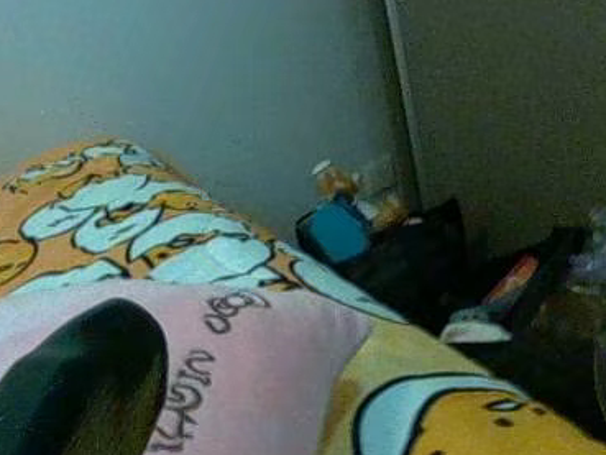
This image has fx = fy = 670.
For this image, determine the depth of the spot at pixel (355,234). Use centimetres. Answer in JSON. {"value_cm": 111.5}
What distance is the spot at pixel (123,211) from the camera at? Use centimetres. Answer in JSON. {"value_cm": 78.9}
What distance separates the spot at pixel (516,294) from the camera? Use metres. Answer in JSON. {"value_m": 0.904}
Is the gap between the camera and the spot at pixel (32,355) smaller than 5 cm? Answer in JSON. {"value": false}
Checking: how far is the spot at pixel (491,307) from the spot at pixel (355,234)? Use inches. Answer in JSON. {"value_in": 11.5}
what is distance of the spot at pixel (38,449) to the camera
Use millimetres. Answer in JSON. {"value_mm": 65}
